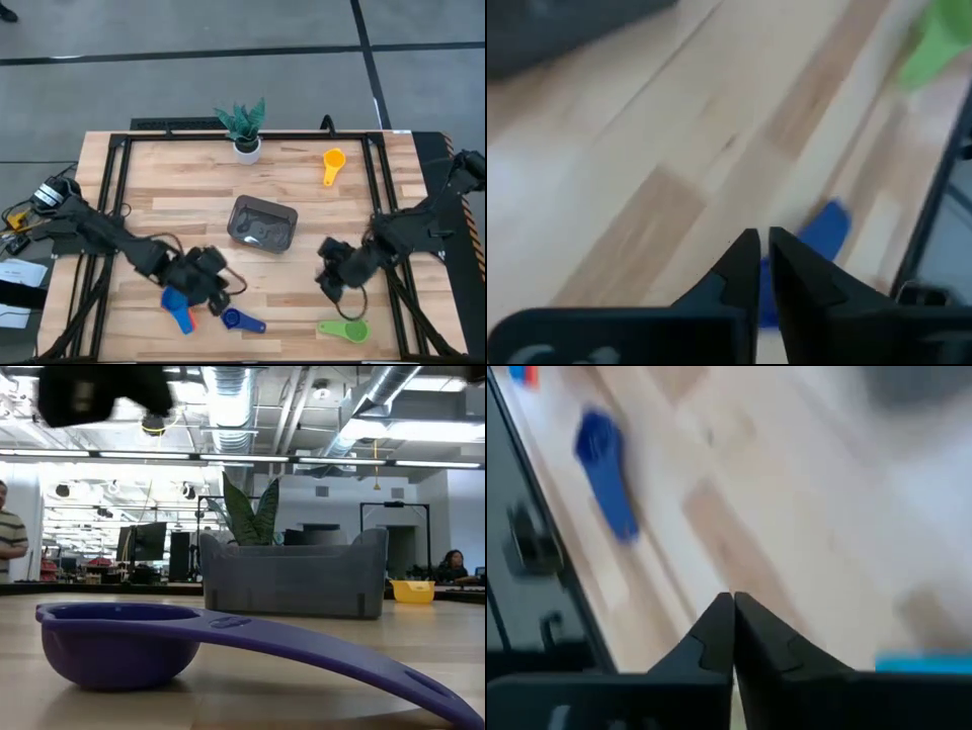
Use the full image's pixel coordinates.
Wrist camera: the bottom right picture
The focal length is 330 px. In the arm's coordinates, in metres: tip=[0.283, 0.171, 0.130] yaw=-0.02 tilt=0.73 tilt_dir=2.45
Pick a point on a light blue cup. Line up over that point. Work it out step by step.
Light blue cup: at (945, 664)
Where the gripper would land: (832, 592)
Error right in the picture ≈ 0.061 m
Error up in the picture ≈ -0.038 m
Picture right, in the arm's axes = (cos(yaw), sin(yaw)) = (cos(-0.02), sin(-0.02)) = (1.000, -0.020)
Picture up, in the arm's axes = (-sin(yaw), cos(yaw)) = (0.020, 1.000)
Move = error right · picture right + error up · picture up = 0.061 · (1.000, -0.020) + (-0.038) · (0.020, 1.000) = (0.060, -0.039) m
New position = tip + move = (0.283, 0.171) + (0.060, -0.039) = (0.343, 0.132) m
Distance to move = √(0.060² + (-0.039)²) = 0.072 m
Already lined up (within 0.02 m)? 0.072 ≥ 0.02, so no
